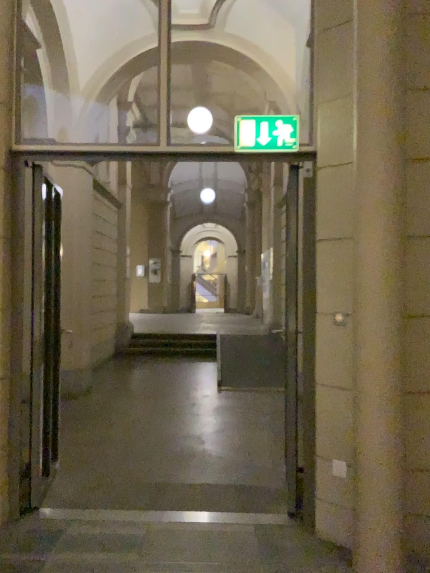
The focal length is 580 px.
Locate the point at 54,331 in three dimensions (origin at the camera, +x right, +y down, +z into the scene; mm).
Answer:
(-1100, 310, 3935)

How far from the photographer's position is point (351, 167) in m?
2.80

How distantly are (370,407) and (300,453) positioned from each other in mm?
1204

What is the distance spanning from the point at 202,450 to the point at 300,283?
1.83m

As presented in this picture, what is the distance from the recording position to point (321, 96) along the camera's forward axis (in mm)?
3347

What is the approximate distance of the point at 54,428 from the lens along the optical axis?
3979 mm

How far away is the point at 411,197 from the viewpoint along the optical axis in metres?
3.01

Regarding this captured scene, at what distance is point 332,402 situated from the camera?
10.5 ft

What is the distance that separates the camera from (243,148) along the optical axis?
3315 mm

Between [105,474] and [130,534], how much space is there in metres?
0.94

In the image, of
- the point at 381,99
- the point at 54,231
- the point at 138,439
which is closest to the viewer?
the point at 381,99

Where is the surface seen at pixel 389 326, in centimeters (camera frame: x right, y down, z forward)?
(71, 16, 238)

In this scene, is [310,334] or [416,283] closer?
[416,283]

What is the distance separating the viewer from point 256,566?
2800 mm

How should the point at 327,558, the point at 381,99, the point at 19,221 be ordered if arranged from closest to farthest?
the point at 381,99, the point at 327,558, the point at 19,221

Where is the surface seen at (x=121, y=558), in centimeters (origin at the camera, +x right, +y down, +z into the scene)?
(-45, 132, 283)

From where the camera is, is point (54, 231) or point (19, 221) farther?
point (54, 231)

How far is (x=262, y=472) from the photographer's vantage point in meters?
4.13

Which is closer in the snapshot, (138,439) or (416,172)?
(416,172)

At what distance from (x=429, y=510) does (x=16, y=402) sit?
2336 millimetres

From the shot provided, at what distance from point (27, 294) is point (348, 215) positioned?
1966 mm

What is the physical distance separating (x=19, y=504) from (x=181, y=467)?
1220mm

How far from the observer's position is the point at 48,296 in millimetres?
3874
